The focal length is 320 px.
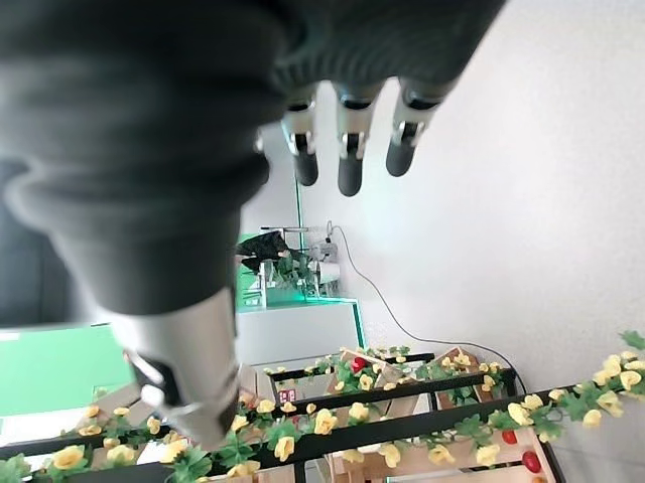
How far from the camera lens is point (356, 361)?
3.795ft

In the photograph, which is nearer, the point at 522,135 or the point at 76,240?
the point at 76,240

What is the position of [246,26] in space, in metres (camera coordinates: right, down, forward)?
(-0.010, -0.038, 0.053)

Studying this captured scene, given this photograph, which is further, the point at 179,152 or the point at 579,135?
the point at 579,135

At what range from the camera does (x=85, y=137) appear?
0.05m

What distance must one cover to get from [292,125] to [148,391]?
12.5 centimetres

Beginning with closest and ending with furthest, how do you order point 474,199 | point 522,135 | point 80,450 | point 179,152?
point 179,152 → point 80,450 → point 522,135 → point 474,199

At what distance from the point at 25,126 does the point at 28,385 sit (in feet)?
6.33

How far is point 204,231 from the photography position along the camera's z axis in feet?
0.22

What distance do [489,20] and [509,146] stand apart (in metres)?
1.27

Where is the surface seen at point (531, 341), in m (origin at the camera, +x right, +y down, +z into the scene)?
(0.700, 0.266, 0.998)

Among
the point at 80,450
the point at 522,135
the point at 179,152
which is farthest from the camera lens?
the point at 522,135

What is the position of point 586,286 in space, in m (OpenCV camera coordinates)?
(0.732, 0.078, 0.837)

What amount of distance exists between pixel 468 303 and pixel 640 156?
0.72m

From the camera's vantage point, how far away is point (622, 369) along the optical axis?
638 mm

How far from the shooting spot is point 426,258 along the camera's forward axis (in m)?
1.60

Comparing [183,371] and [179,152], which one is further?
[183,371]

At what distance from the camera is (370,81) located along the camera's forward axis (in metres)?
0.09

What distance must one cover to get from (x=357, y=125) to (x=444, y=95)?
47 millimetres

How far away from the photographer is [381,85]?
108 mm

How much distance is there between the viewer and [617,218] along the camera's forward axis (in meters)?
0.77

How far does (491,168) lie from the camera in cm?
119.2

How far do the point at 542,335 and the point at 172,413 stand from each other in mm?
1160
